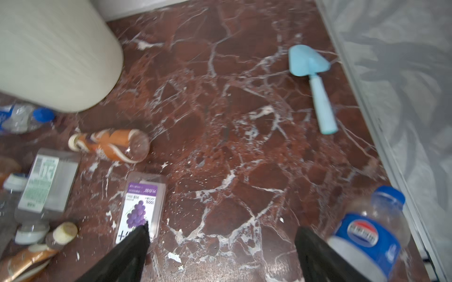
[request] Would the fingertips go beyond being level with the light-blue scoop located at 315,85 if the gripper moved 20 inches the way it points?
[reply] Yes
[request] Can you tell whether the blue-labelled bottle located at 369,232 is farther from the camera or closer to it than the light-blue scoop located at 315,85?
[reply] Closer
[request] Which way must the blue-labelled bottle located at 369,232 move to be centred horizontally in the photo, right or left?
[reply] Left
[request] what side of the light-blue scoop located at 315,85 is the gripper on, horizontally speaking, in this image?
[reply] Left
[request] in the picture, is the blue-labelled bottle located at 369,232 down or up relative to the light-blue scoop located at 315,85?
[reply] Down
